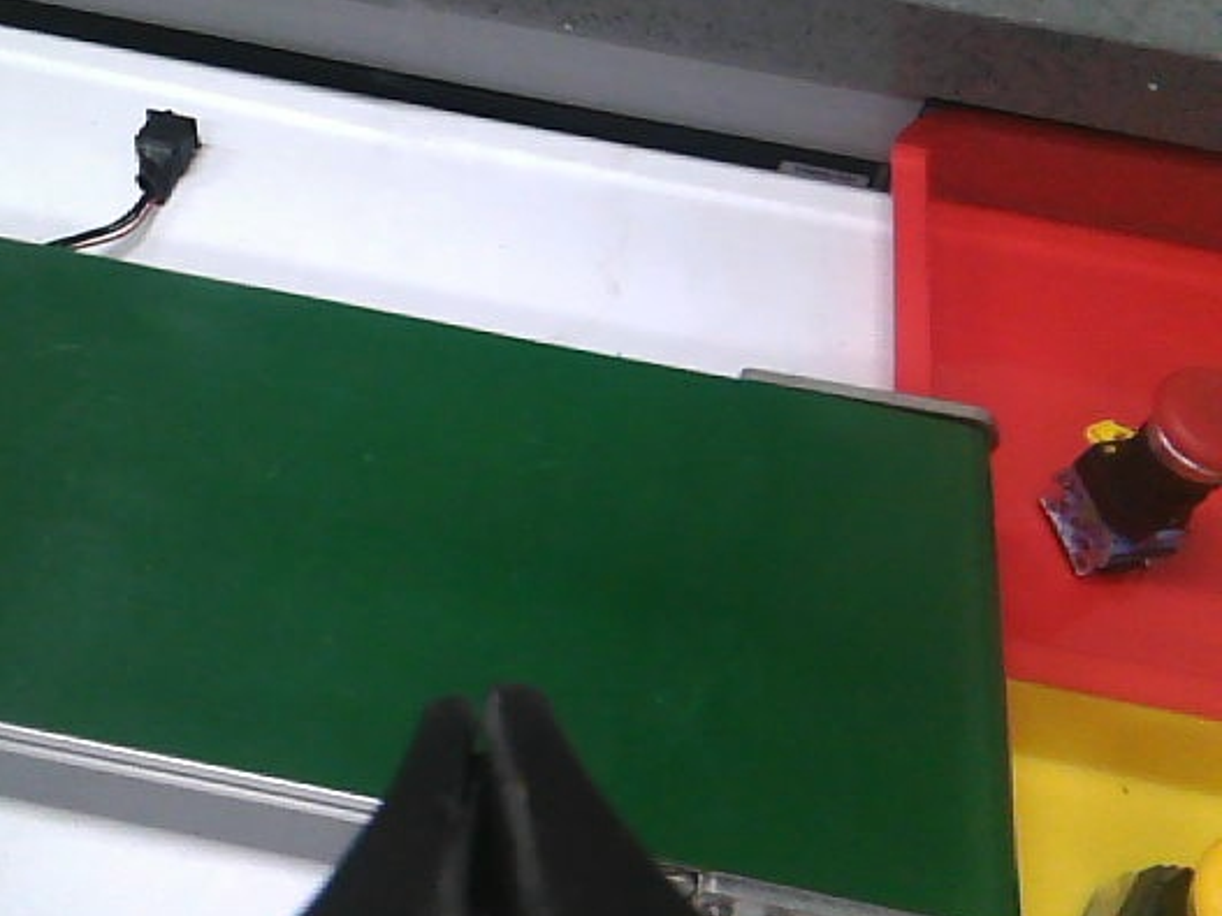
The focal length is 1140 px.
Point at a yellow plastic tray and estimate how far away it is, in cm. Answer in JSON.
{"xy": [1116, 778], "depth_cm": 35.9}
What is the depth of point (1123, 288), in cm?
47.3
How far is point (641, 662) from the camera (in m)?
0.298
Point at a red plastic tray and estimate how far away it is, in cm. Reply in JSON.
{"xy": [1060, 249], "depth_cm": 48.3}
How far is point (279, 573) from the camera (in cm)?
30.4
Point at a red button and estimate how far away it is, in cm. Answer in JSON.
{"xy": [1188, 400], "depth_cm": 34.5}
